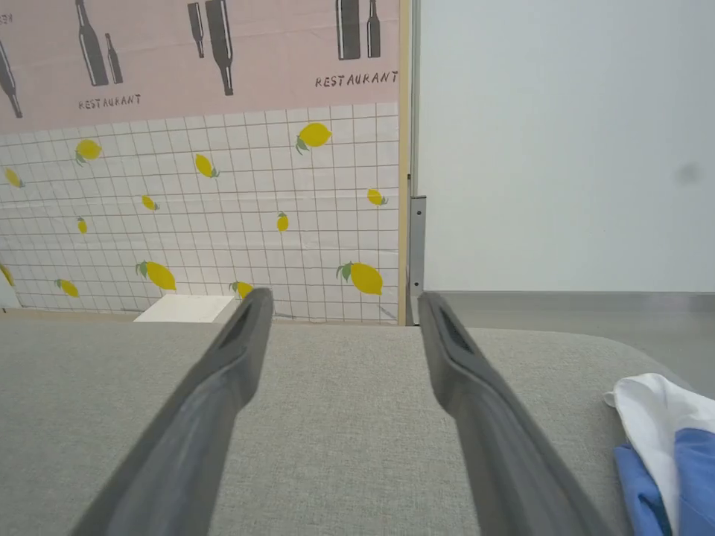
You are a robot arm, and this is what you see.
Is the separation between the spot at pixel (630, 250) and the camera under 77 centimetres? no
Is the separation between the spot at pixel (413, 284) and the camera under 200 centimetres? yes
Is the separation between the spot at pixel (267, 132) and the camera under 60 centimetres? no
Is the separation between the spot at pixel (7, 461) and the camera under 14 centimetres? no
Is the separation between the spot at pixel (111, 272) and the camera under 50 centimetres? no
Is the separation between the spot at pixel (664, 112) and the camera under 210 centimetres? yes
